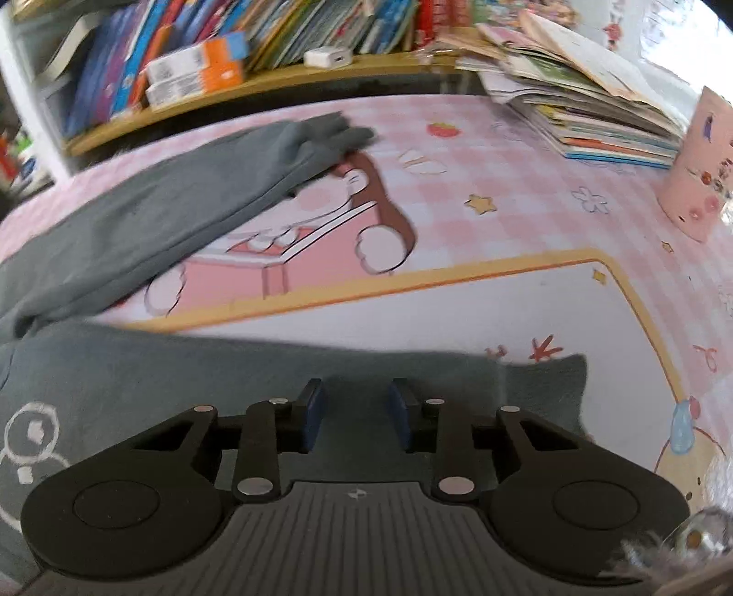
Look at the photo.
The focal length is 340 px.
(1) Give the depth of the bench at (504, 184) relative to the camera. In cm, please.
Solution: Estimated at 27 cm.
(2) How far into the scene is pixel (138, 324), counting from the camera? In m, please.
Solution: Depth: 0.21 m.
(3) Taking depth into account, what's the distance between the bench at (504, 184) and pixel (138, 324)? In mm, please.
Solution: About 319 mm apart.
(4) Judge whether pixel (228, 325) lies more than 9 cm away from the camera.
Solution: Yes
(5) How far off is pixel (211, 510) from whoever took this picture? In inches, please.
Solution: 2 in, roughly.
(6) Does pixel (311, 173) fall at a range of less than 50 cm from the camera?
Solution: Yes
